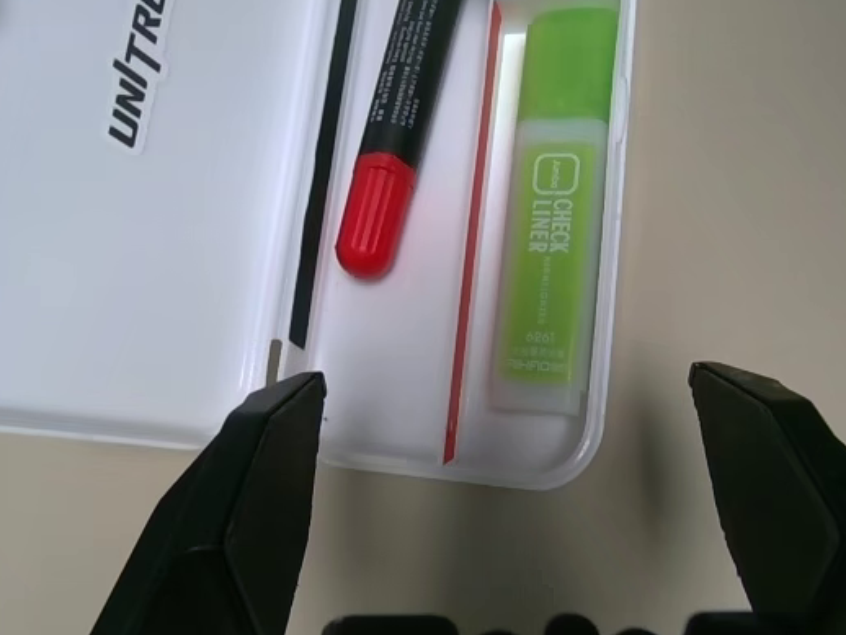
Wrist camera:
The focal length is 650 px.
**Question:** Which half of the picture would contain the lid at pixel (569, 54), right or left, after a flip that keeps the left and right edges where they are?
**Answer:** right

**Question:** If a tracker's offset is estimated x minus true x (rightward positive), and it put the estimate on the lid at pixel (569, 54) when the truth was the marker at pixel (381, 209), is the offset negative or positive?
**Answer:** positive

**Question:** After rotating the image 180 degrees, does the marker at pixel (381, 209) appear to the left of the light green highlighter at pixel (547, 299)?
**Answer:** no

